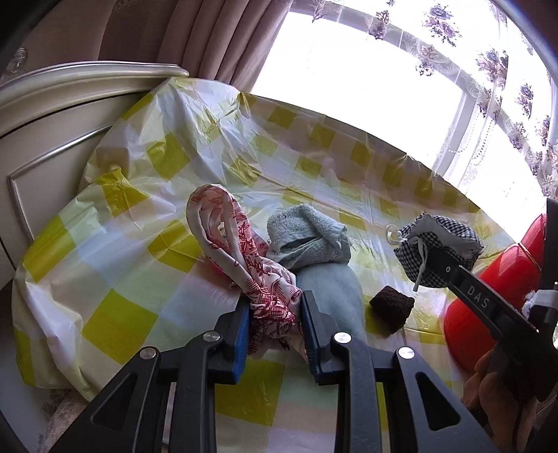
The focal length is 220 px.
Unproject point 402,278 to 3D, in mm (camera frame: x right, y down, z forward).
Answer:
(201, 59, 293)

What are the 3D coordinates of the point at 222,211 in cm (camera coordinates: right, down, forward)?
(-2.7, -1.5, 10.8)

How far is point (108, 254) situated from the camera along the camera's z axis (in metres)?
0.156

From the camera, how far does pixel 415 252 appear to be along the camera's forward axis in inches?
7.08

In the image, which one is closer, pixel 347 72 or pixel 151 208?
pixel 151 208

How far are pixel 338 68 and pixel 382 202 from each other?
0.409 metres

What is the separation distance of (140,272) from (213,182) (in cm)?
20.1

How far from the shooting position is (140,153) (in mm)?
216

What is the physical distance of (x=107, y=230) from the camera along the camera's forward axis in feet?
0.541

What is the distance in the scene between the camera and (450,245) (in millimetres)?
146

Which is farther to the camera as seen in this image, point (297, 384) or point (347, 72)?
point (347, 72)

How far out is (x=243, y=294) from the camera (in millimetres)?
110

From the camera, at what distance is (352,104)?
0.526 meters

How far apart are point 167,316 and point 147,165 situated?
0.636 ft

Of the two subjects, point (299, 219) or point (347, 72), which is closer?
point (299, 219)

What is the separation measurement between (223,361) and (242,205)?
0.279 metres

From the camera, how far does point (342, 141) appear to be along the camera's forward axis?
0.483 meters

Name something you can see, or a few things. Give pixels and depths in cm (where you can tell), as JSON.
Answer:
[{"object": "red-and-white patterned cloth", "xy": [241, 251], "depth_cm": 10.8}, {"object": "yellow-checked plastic cover", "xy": [115, 313], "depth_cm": 13.8}, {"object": "light blue sock", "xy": [335, 296], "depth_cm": 17.6}, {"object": "light blue towel", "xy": [310, 237], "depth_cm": 21.6}, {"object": "cream headboard", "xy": [52, 115]}]
